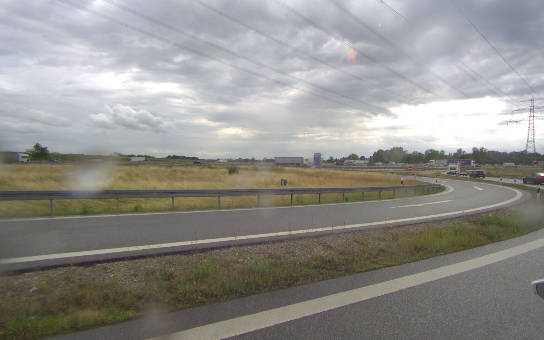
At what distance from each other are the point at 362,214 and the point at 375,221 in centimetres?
155

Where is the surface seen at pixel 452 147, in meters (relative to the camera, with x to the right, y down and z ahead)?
(33.59, -4.50, 52.66)

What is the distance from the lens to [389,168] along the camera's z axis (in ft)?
178

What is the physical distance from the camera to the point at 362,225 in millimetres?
7805

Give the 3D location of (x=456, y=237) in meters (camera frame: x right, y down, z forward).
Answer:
(4.34, 1.50, 6.66)

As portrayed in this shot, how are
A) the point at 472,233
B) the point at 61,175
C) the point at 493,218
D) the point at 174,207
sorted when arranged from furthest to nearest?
the point at 61,175, the point at 174,207, the point at 493,218, the point at 472,233

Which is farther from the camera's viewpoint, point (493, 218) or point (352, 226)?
point (493, 218)

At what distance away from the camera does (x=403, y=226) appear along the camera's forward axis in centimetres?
775

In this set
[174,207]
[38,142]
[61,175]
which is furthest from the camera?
[38,142]

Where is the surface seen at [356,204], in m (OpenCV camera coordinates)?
(3.91, 1.48, 13.23)

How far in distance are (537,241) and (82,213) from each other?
41.6 ft

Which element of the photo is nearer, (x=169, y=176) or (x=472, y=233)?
(x=472, y=233)

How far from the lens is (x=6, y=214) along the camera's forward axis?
342 inches

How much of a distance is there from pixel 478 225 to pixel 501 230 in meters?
0.57

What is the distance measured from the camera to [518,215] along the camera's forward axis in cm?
999

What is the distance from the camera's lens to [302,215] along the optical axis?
31.0 ft

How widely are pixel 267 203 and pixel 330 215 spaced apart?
15.1 ft

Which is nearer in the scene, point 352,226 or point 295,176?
point 352,226

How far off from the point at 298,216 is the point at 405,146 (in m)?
50.4

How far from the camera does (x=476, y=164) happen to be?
50.5 metres

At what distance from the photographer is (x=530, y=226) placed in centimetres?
869

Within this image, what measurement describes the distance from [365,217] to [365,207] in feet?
10.5

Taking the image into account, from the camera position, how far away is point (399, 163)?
53.8 m
